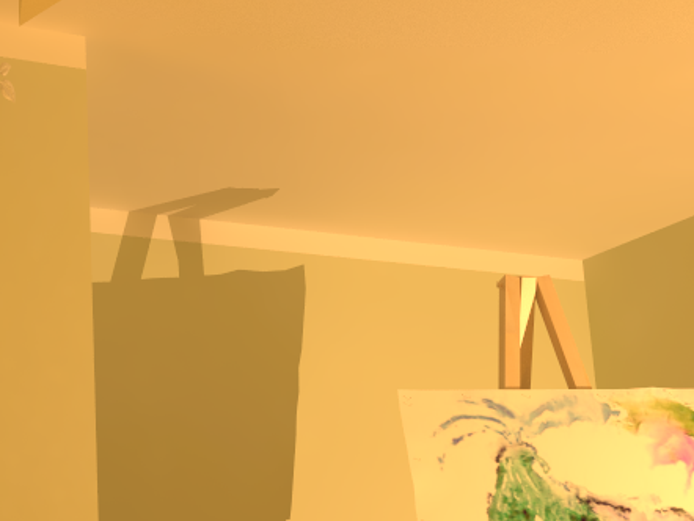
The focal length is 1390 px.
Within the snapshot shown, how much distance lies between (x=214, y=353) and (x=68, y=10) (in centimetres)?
201

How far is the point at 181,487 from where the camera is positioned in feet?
17.2

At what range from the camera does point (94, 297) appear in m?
5.26

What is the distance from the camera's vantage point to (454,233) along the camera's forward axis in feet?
19.8

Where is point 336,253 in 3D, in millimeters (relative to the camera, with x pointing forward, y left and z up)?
(5902, 46, 29)

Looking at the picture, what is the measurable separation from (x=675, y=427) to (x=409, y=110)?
1314 millimetres

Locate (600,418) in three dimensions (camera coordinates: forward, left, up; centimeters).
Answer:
(437, -77, -49)

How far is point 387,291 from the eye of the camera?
5.99 meters

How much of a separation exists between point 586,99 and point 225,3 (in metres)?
1.43

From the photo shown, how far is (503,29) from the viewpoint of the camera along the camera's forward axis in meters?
4.13

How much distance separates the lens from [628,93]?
4690 mm

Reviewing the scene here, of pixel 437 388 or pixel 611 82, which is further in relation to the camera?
pixel 437 388

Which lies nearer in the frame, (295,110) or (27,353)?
(27,353)

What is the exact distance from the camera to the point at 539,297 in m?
4.57

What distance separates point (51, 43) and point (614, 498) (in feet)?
6.96

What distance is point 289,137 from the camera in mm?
4810

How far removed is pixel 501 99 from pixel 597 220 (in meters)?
1.52

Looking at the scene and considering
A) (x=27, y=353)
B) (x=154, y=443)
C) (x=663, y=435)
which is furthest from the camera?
(x=154, y=443)

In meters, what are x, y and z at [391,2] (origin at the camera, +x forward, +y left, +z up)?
(3.90, -0.12, 0.70)

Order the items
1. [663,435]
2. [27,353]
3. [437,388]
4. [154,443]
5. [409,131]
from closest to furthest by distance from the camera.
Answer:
[27,353], [663,435], [409,131], [154,443], [437,388]

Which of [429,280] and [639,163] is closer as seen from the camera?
[639,163]

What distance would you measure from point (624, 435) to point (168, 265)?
1963 mm

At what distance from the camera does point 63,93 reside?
384 centimetres
